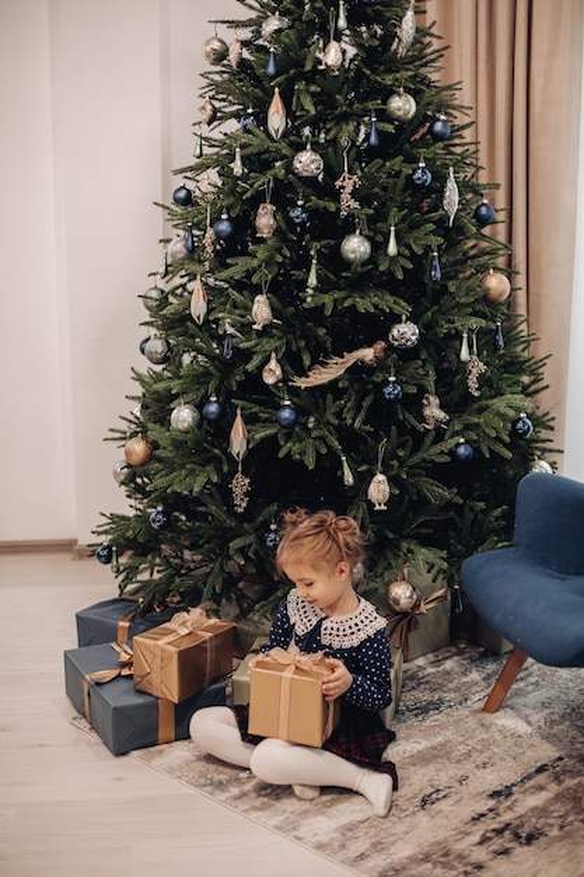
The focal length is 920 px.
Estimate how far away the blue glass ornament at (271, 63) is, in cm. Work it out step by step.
Edges: (271, 47), (271, 79)
True size ≈ 7.7 cm
Apparent size = 79 - 47 = 32 px
Depth = focal length · true size / apparent size = 920 · 7.7 / 32 = 221.4 cm
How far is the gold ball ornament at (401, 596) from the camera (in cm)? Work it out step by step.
Edges: (402, 579), (402, 613)
True size ≈ 8.8 cm
Apparent size = 613 - 579 = 34 px
Depth = focal length · true size / apparent size = 920 · 8.8 / 34 = 238.1 cm
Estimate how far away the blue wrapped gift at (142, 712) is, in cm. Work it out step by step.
Edges: (64, 653), (225, 703)
True size ≈ 39.8 cm
Apparent size = √((225 - 64)² + (703 - 653)²) = 169 px
Depth = focal length · true size / apparent size = 920 · 39.8 / 169 = 216.7 cm
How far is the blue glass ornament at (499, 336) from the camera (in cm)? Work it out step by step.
Edges: (499, 321), (499, 351)
True size ≈ 8.3 cm
Apparent size = 351 - 321 = 30 px
Depth = focal length · true size / apparent size = 920 · 8.3 / 30 = 254.5 cm
